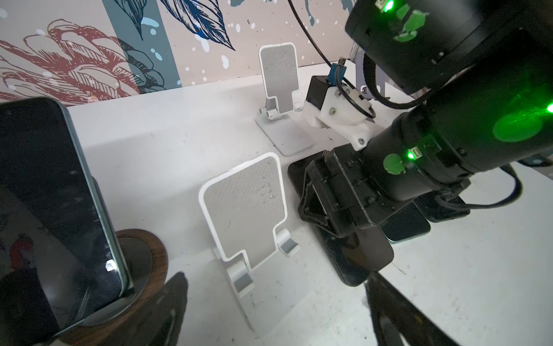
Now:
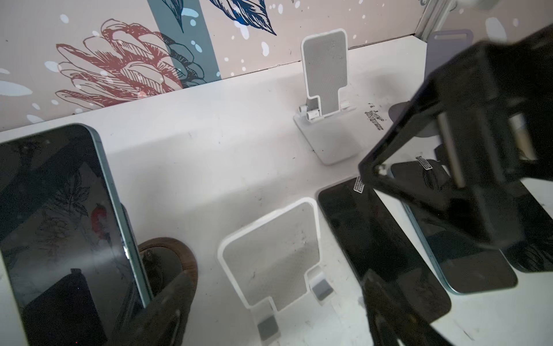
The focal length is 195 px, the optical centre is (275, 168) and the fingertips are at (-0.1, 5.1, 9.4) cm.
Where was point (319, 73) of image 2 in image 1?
[275, 77]
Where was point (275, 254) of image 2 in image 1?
[247, 204]
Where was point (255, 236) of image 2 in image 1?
[230, 182]
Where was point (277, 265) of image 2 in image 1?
[249, 216]
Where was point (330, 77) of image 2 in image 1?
[285, 81]
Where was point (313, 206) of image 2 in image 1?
[276, 161]
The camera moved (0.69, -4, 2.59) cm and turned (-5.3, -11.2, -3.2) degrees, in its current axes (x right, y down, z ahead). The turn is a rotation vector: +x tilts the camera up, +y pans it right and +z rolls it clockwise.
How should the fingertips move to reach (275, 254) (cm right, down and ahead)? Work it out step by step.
In image 1: (247, 204)
Lens distortion: small
Corrected for the turn = (247, 204) rotated by (5.3, 11.2, 3.2) degrees = (284, 185)
Disparity in y = 185 - 254 = -69 px
Pixels from centre = 185 - 168 = 17 px
Depth = (focal length * move down - pixels from centre * move ahead) / disparity = (195 * (-4) - 17 * 2.59) / (-69) = (-780 - 44.03) / (-69) = -824.03 / (-69) = 11.9 cm
Right of the camera: about 0.0 cm
Down from the camera: about 4.9 cm
From the fingertips = (right, down, depth) - fingertips = (0.0, 4.9, 11.9) - (-0.1, 5.1, 9.4) = (0.1, -0.2, 2.5) cm
Between the fingers? no
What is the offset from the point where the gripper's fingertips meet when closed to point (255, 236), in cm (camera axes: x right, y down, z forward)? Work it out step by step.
In image 1: (230, 182)
Lens distortion: small
Corrected for the turn = (230, 182) rotated by (5.3, 11.2, 3.2) degrees = (269, 162)
Disparity in y = 162 - 236 = -74 px
Pixels from centre = 162 - 168 = -6 px
Depth = (focal length * move down - pixels from centre * move ahead) / disparity = (195 * (-4) - (-6) * 2.59) / (-74) = (-780 - (-15.54)) / (-74) = -764.46 / (-74) = 10.3 cm
Right of the camera: about -1.1 cm
Down from the camera: about 3.3 cm
From the fingertips = (right, down, depth) - fingertips = (-1.1, 3.3, 10.3) - (-0.1, 5.1, 9.4) = (-1.0, -1.8, 0.9) cm
Between the fingers? no
